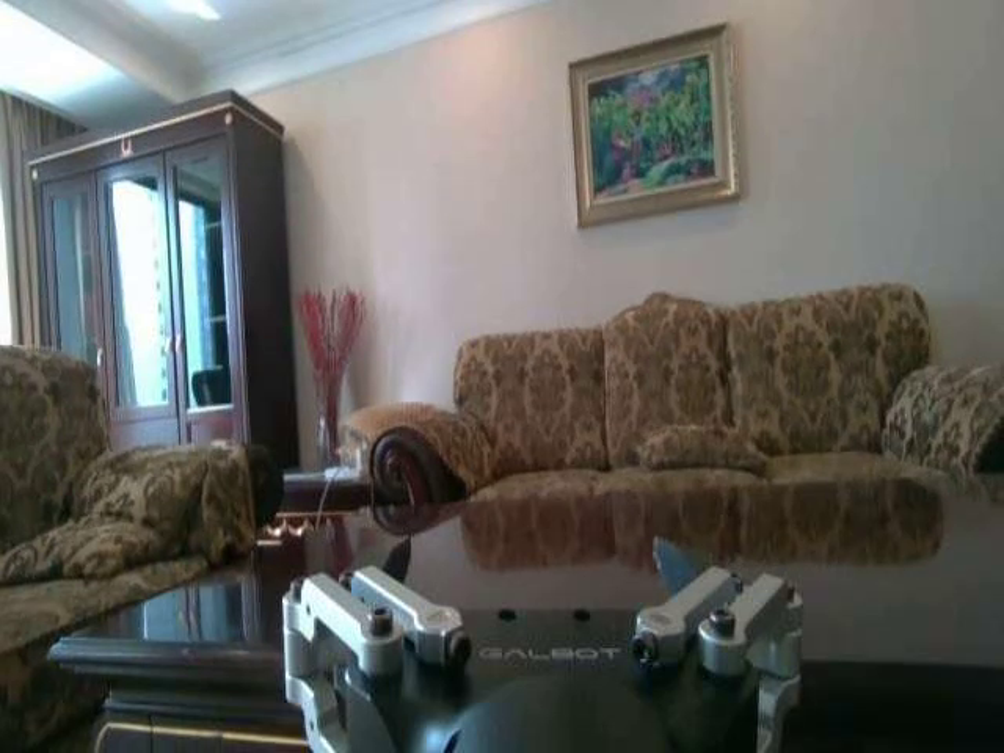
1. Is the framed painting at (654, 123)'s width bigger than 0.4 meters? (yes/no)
yes
